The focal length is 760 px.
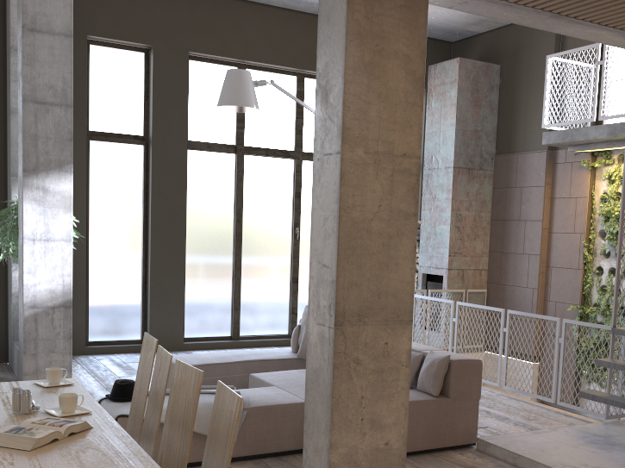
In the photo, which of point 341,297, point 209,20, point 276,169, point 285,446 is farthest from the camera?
point 276,169

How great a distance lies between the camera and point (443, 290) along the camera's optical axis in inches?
455

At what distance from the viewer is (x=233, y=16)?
11380 millimetres

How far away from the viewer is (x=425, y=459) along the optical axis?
6.02 meters

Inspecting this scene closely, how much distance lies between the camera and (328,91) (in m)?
4.30

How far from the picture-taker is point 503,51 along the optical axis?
39.3 ft

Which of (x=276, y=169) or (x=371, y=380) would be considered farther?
(x=276, y=169)

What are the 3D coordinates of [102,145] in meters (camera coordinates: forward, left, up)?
(10.77, 2.88, 1.20)

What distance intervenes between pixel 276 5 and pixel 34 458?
9616 millimetres

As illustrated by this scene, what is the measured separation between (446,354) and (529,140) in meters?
5.79

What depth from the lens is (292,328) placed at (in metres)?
12.0

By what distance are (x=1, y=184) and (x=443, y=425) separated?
254 inches

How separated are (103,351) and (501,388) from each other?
6.01 m

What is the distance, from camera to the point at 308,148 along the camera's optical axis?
480 inches

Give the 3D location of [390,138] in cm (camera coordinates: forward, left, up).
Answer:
(429, -44, 53)

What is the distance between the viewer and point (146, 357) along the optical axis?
447cm

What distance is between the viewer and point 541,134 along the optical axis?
36.4 ft

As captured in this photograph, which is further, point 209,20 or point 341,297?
point 209,20

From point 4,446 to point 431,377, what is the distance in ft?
12.6

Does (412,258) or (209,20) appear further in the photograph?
(209,20)

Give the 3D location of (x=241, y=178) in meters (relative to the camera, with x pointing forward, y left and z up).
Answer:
(11.63, 1.06, 0.82)

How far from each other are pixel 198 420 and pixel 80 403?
1.87 m

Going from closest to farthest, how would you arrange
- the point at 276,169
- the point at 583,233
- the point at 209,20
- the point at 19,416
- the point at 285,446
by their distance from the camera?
the point at 19,416 → the point at 285,446 → the point at 583,233 → the point at 209,20 → the point at 276,169
